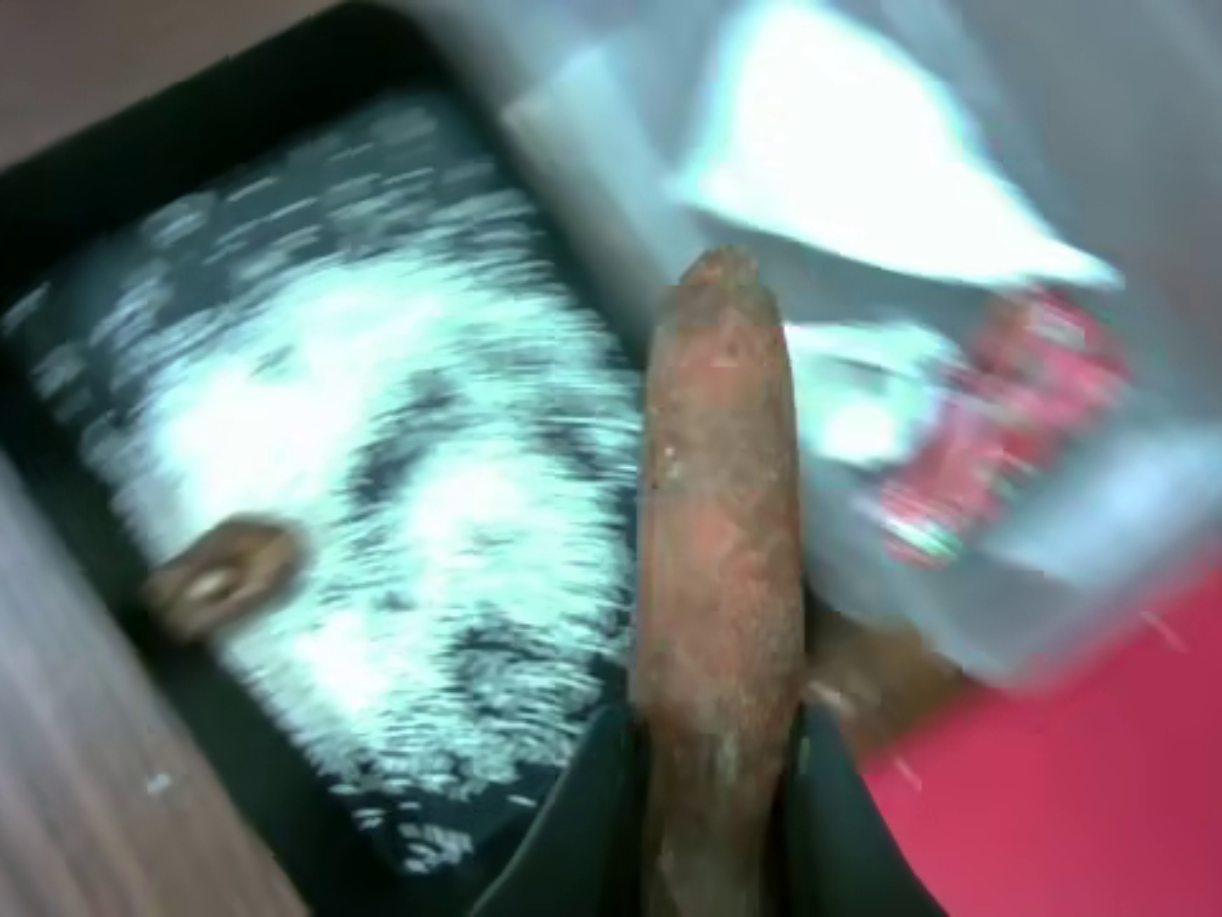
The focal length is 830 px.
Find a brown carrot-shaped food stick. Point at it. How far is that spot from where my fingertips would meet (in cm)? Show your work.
Where the fingertips would meet: at (710, 754), depth ≈ 9.5 cm
Brown carrot-shaped food stick: at (719, 561), depth ≈ 9.0 cm
Ahead = object depth - fingertip depth = 9.0 - 9.5 = -0.5 cm
Right of the fingertips ≈ 0.1 cm
Down from the fingertips ≈ -2.3 cm
Distance = √(ahead² + right² + down²) = √((-0.5)² + 0.1² + (-2.3)²) = 2.4 cm
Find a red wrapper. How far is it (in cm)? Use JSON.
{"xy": [986, 419], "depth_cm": 32.3}
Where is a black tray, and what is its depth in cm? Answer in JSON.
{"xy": [6, 281], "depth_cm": 27.2}
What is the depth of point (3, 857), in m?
0.265
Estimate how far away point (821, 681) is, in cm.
32.2
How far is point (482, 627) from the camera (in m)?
0.296
